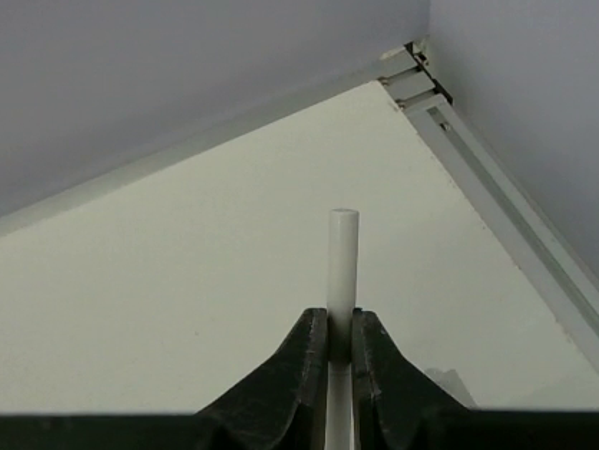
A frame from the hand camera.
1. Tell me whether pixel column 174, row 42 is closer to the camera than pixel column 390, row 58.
Yes.
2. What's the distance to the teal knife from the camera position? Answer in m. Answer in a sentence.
This image doesn't seem to have a teal knife in it.
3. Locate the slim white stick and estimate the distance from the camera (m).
column 341, row 254, 0.147 m
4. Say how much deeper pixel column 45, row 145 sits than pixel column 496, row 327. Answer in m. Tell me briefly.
By about 0.096 m.
